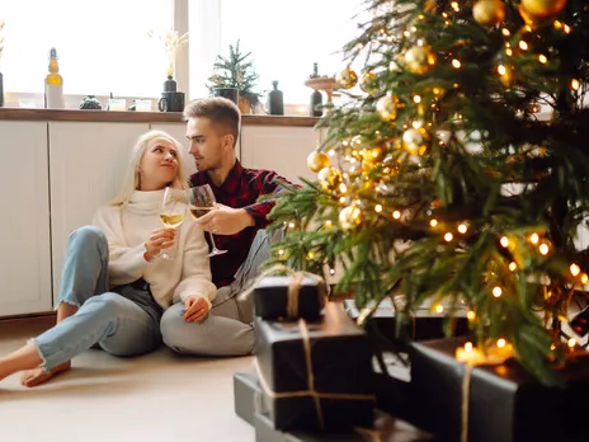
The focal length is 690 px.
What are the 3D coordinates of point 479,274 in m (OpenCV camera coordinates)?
(0.33, 0.10, 1.27)

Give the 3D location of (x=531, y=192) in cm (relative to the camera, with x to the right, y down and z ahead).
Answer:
(45, -5, 133)

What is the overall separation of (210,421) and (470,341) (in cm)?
68

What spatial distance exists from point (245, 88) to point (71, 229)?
1.15m

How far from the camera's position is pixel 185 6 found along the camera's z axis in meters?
3.46

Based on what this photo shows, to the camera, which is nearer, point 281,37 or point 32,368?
point 32,368

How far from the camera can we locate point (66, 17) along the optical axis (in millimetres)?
3227

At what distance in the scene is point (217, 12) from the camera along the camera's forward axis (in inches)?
141

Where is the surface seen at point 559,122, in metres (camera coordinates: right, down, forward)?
(0.55, -0.21, 1.48)

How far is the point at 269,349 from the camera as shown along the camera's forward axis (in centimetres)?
130

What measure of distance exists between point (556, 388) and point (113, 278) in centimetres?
156

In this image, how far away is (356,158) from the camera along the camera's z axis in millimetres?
1641

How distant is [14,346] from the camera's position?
2.50 meters

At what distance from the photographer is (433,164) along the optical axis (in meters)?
1.47

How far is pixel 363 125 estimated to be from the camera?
1.52 m

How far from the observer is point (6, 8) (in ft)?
10.1

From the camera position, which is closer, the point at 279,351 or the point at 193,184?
the point at 279,351

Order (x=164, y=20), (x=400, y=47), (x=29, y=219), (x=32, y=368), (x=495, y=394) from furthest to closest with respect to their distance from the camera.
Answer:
(x=164, y=20) → (x=29, y=219) → (x=32, y=368) → (x=400, y=47) → (x=495, y=394)

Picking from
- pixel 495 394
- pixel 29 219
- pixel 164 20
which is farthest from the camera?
pixel 164 20

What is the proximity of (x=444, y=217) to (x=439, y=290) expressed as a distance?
156 mm

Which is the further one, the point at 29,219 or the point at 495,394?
the point at 29,219

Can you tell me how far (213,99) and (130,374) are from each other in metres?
1.09

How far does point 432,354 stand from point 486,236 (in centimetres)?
29
